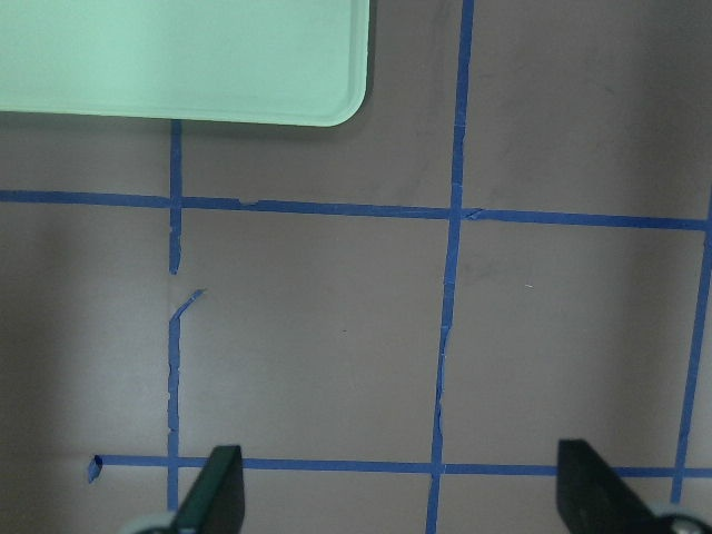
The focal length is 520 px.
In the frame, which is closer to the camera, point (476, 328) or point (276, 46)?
point (276, 46)

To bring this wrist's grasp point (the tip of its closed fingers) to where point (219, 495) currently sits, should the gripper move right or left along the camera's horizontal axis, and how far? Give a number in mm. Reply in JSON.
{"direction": "left", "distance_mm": 45}

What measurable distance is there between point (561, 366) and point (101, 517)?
0.445m

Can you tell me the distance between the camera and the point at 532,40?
1.451 ft

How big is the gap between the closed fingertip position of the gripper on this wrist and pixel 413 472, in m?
0.349

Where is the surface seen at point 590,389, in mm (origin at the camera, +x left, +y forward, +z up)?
(-216, 480, -112)

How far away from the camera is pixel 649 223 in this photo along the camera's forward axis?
1.523 feet

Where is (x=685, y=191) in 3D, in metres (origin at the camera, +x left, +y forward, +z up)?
(-0.295, 0.463, 0.069)

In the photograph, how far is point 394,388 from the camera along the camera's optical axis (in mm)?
471

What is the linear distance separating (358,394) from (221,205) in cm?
20.8

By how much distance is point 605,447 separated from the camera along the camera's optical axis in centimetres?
48.7

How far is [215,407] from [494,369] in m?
0.256

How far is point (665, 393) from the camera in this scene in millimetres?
483

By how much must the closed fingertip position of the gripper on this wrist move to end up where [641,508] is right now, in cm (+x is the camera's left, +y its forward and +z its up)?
(-4.9, -4.9, 0.6)

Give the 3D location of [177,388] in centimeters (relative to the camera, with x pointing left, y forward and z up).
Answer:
(16.1, 46.3, -10.7)

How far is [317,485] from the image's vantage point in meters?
0.478

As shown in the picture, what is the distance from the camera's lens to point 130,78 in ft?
1.405

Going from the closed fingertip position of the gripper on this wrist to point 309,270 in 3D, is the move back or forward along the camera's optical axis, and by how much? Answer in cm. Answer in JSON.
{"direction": "forward", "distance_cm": 29.6}

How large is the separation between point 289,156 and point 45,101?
207 mm

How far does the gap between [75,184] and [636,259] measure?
49.9 cm

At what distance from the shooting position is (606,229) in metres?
0.463

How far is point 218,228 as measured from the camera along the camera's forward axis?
1.473 ft

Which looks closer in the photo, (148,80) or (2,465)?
(148,80)

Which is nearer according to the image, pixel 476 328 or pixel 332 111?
pixel 332 111

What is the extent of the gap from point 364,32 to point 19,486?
1.655 ft
